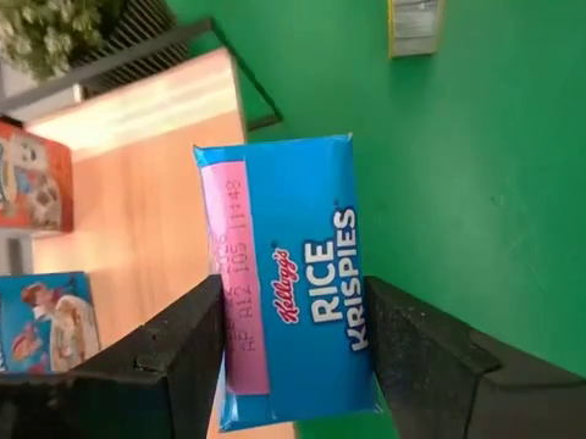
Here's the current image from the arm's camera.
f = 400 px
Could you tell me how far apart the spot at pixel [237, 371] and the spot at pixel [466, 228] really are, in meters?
0.323 m
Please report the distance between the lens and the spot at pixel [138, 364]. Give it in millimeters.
59 mm
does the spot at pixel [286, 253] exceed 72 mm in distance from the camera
yep
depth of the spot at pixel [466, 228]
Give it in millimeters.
364 mm
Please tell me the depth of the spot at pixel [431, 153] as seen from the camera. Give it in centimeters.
38.1 cm
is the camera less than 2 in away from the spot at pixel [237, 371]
nope
